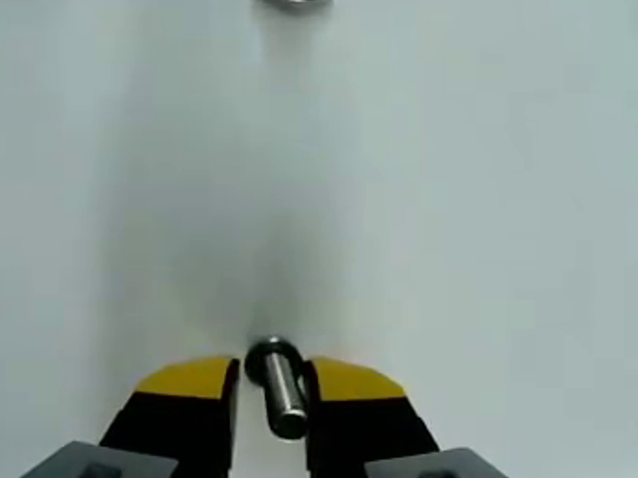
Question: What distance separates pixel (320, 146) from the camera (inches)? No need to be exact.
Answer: 6 in.

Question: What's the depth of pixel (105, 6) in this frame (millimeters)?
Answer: 131 mm.

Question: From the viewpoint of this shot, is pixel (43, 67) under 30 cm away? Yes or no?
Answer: Yes.

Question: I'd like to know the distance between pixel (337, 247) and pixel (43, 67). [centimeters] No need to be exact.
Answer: 15 cm.

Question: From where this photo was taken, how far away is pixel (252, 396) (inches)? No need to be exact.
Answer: 5 in.

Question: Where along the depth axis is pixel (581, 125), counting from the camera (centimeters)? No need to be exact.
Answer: 17 cm.

